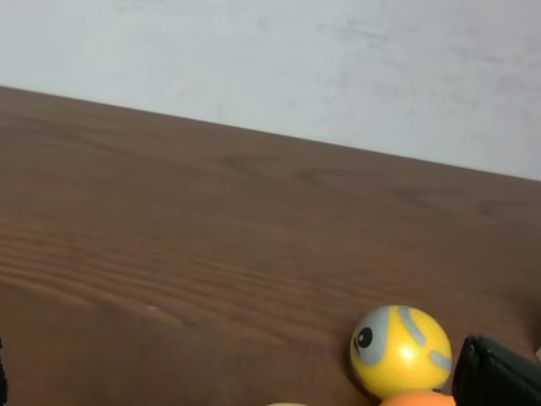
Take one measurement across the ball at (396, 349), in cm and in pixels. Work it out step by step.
Actual size ≈ 5.6 cm
Edges: (351, 357), (449, 341)
Size in the image = √((449 − 351)² + (357 − 341)²) = 99 px
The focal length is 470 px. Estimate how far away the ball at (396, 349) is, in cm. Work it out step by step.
Distance from the camera = focal length × actual size ÷ size in the image = 470 × 5.6 ÷ 99 = 26.6 cm
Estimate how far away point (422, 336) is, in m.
0.265
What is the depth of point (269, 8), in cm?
54.1
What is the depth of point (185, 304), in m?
0.342
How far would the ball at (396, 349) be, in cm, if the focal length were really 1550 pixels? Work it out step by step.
Distance from the camera = focal length × actual size ÷ size in the image = 1550 × 5.6 ÷ 99 = 87.7 cm
